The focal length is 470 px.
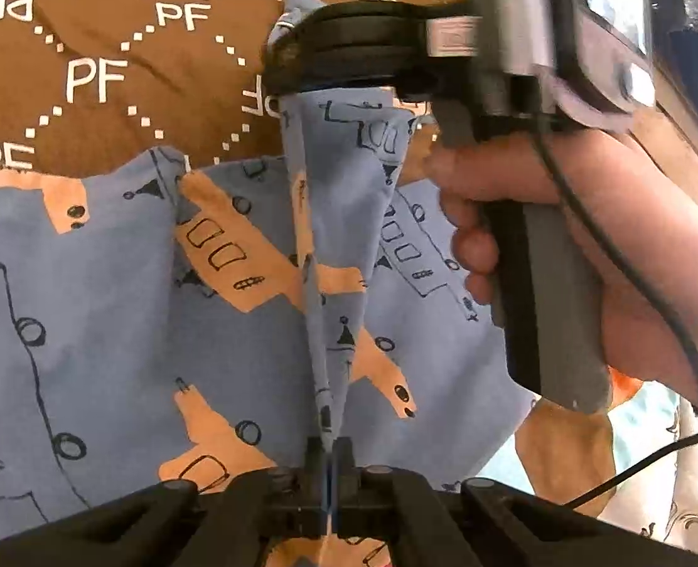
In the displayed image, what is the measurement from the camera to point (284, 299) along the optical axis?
0.199m

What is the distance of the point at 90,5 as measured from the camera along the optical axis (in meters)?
0.201

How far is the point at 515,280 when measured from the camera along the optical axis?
0.154 m

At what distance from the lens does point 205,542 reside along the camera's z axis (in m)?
0.067

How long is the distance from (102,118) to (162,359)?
5.17 inches

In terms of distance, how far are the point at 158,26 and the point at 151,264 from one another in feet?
0.500

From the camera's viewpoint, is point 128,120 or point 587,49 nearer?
point 587,49

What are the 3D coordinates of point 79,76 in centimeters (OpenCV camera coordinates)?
(-13.6, -11.2, 19.5)

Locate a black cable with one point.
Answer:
(695,356)

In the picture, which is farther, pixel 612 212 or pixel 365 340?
pixel 365 340

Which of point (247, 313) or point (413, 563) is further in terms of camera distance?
point (247, 313)

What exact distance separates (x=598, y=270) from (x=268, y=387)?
127mm

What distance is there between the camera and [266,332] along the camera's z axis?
187 mm

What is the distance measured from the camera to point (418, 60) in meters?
0.136

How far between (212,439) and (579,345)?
13.1 cm

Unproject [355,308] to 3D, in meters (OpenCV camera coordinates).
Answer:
(0.003, 0.011, 0.207)

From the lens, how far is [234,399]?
16.7 cm

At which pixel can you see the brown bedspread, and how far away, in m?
[70,29], 0.191 m

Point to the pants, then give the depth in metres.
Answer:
(7, 304), 0.130 metres

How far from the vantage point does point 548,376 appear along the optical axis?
15.0 cm
